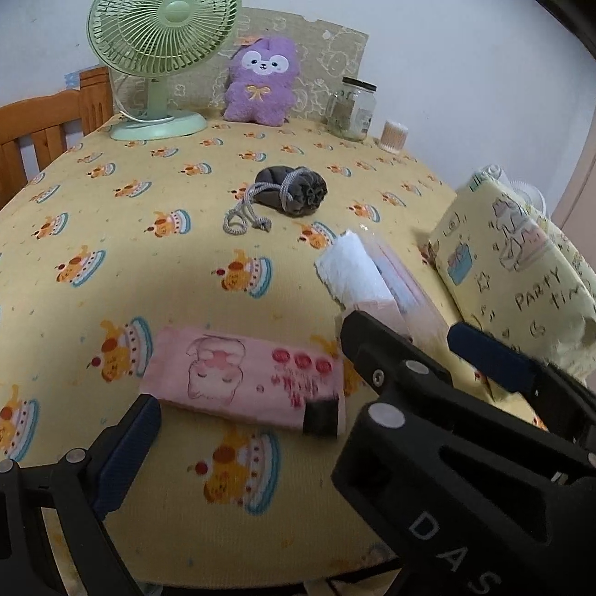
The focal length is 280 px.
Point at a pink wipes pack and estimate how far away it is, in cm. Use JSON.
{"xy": [226, 375], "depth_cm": 12.2}
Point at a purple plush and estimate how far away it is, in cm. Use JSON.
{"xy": [256, 96], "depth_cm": 40.3}
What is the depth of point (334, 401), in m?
0.123
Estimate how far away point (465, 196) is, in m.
0.166
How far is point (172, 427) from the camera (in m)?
0.111
